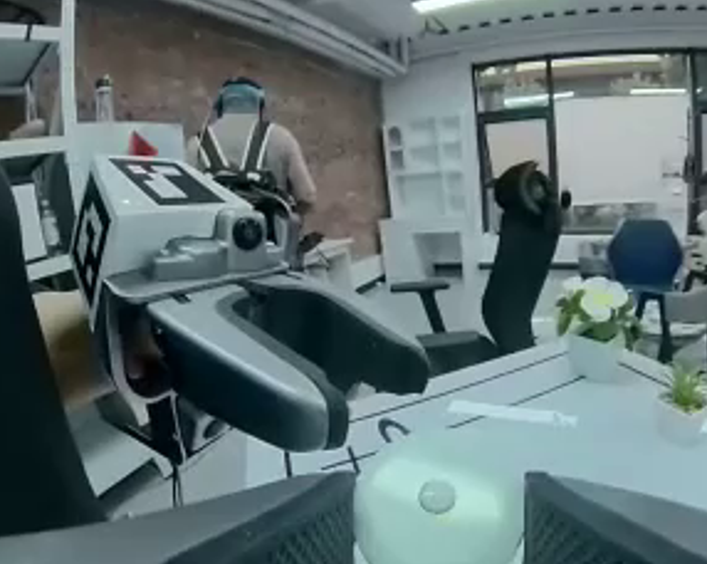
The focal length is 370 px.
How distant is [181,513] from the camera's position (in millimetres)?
77

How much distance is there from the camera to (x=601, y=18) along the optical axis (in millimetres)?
2942

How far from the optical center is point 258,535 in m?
0.07

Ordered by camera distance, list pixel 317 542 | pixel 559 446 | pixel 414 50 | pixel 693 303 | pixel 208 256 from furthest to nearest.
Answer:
1. pixel 414 50
2. pixel 693 303
3. pixel 559 446
4. pixel 208 256
5. pixel 317 542

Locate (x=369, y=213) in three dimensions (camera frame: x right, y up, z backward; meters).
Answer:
(0.172, 0.780, -4.271)

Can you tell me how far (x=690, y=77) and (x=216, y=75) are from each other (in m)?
4.60

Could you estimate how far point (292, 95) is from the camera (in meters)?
3.23

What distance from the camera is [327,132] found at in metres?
3.64

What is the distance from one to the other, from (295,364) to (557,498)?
9.4 centimetres

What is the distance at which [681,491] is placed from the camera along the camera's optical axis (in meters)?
0.24

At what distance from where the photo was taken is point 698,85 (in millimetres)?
2689

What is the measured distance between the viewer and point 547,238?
0.98 meters

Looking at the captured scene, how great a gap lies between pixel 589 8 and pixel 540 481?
4680 mm

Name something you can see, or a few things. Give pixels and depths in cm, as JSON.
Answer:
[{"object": "tape measure", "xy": [438, 518], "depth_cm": 9.9}]

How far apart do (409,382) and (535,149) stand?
444.9cm

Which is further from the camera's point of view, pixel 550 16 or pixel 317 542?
pixel 550 16

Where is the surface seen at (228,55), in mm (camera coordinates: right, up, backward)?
(-998, 1692, -2624)

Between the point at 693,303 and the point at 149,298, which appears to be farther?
the point at 693,303
